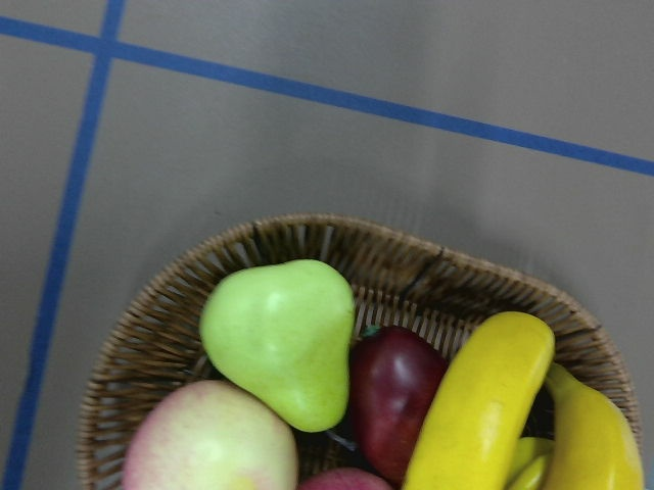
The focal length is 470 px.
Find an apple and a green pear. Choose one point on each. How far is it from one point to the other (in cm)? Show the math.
Apple: at (209, 438), depth ≈ 20.7 cm
Green pear: at (276, 322), depth ≈ 21.4 cm
Difference across the image ≈ 5.8 cm
Depth difference = 21.4 − 20.7 = 0.7 cm
Straight-line distance = √(difference across the image² + depth difference²) = √(5.8² + 0.7²) = 5.8 cm
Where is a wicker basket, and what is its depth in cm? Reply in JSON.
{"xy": [423, 286], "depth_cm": 28.0}
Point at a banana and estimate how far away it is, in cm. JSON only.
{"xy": [475, 419], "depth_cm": 20.1}
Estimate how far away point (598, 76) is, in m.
0.320
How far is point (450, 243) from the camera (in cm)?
30.4
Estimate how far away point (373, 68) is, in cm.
29.6
